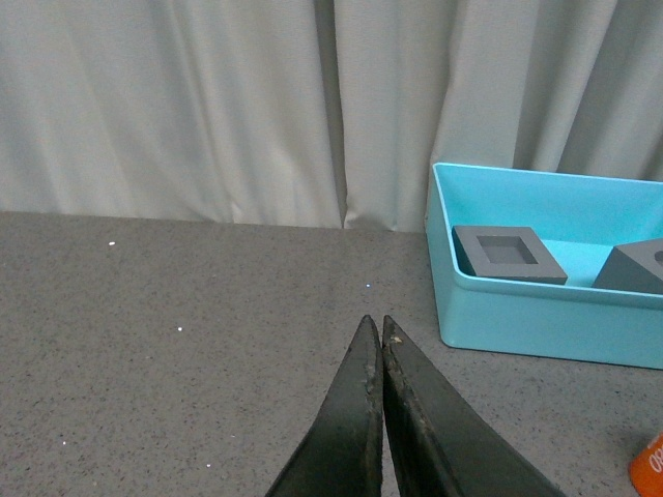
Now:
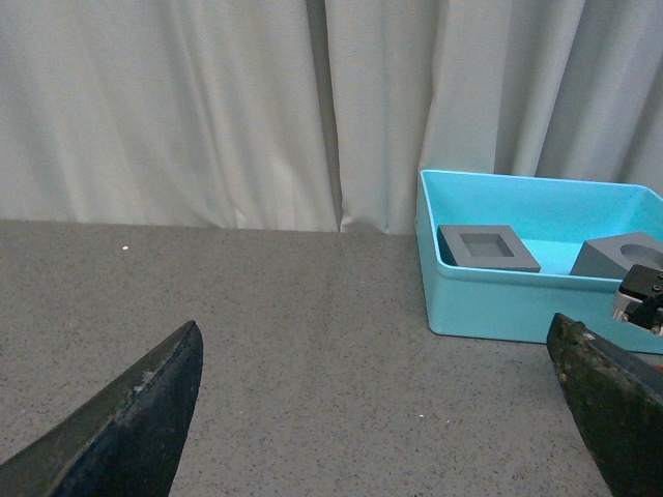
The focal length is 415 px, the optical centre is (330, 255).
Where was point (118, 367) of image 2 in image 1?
[98, 381]
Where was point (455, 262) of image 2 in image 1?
[473, 271]
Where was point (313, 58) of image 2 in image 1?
[317, 37]
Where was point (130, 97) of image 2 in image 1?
[114, 79]
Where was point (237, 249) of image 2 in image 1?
[233, 246]
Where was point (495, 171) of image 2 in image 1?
[514, 165]
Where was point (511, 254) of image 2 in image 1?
[534, 261]
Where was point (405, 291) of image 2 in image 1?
[414, 296]
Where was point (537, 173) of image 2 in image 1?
[559, 167]
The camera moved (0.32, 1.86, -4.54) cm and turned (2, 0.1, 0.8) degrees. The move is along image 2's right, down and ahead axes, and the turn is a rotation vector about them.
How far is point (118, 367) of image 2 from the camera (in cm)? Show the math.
Same point in image 1: (98, 381)
Lens distortion: small
Corrected for the turn = (98, 381) rotated by (-2, -0.1, -0.8) degrees = (96, 400)
Shift in y = 400 − 367 = 33 px
Pixels from centre = 400 − 255 = 145 px
Depth = (focal length × move down − pixels from centre × move ahead) / shift = (415 × 1.86 − 145 × (-4.54)) / 33 = (771.9 − (-658.3)) / 33 = 1430.2 / 33 = 43.3 cm
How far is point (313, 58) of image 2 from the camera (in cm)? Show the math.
Same point in image 1: (317, 37)
Lens distortion: small
Corrected for the turn = (317, 37) rotated by (-2, -0.1, -0.8) degrees = (314, 55)
Shift in y = 55 − 58 = -3 px, too small to triangulate
Depth by eye ≈ 53.1 cm
